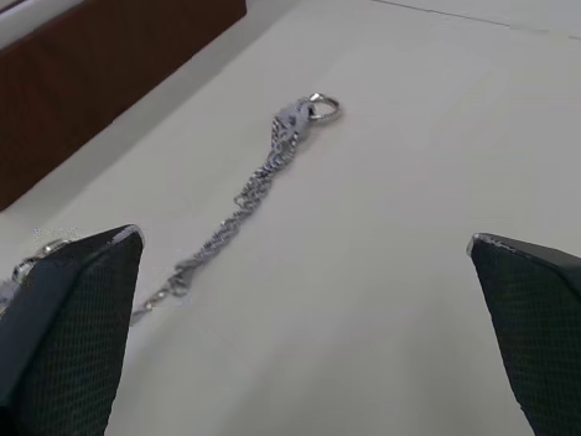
What is the range offset of the spot at pixel (x=71, y=112) behind the spot at pixel (x=541, y=307)? Reply in plain English.
It's 4.4 in deeper.
For this image, determine the depth of the spot at pixel (x=513, y=374). Reply in plain English.
Close to 3.5 in.
the depth at the spot at pixel (x=276, y=348)? Reply in plain English.
Approximately 5.2 in.
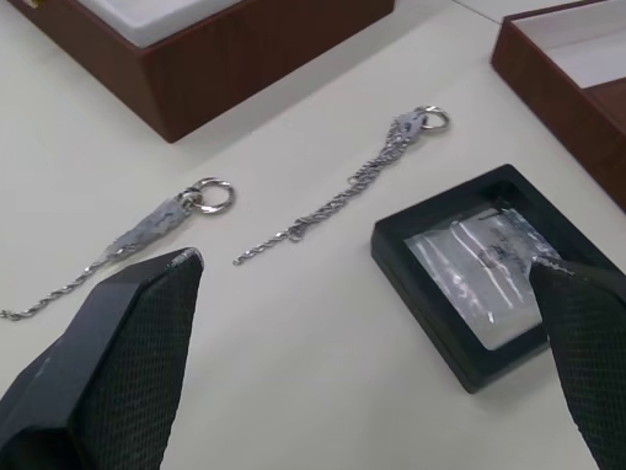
What is the range offset of the spot at pixel (x=609, y=41) behind the spot at pixel (x=244, y=23)? Reply in plain English.
It's 1.5 in deeper.
For this image, determine the depth of the spot at pixel (x=298, y=15). Reply in plain English.
Close to 9.7 in.
the depth at the spot at pixel (x=622, y=124)? Reply in plain English.
Approximately 7.9 in.
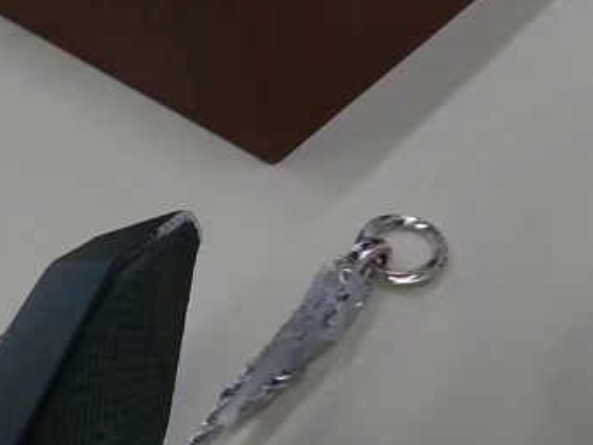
For this image, determine the depth of the spot at pixel (x=297, y=271). Reply in plain English.
Close to 5.9 in.
the depth at the spot at pixel (x=224, y=30)? Reply in plain English.
Approximately 6.0 in.
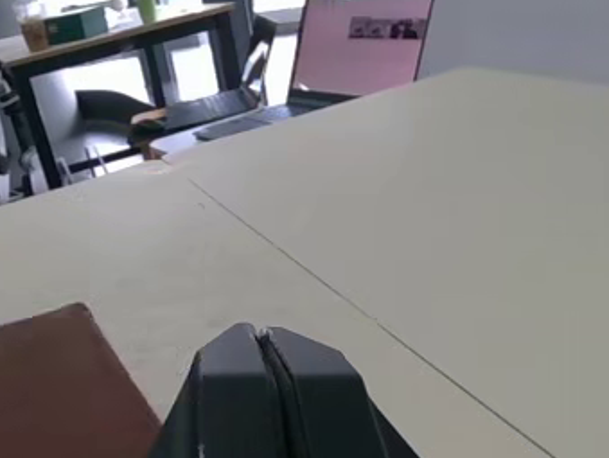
For this image, determine the depth of the spot at pixel (x=220, y=449). Reply in plain English.
Close to 2.5 in.
the depth at the spot at pixel (x=282, y=435)? Reply in plain English.
Approximately 2.7 in.
